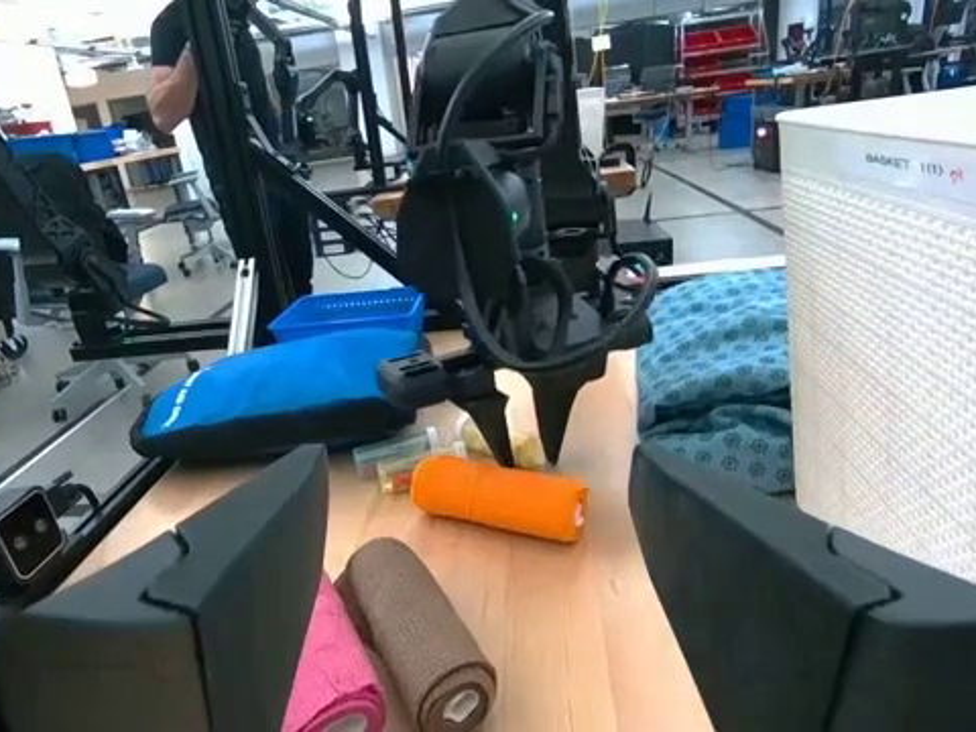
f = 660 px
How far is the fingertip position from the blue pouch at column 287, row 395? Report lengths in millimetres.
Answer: 415mm
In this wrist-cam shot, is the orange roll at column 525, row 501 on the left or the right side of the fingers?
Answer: Right
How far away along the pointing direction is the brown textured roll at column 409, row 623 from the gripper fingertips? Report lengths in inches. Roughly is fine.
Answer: 5in
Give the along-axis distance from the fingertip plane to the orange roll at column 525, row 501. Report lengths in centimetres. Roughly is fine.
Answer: 23cm
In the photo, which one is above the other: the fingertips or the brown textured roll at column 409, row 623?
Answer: The fingertips
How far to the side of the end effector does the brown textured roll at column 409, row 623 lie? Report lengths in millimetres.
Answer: 18mm to the left
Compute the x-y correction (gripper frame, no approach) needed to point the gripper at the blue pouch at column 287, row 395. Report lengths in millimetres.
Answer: 118mm to the left; 146mm down
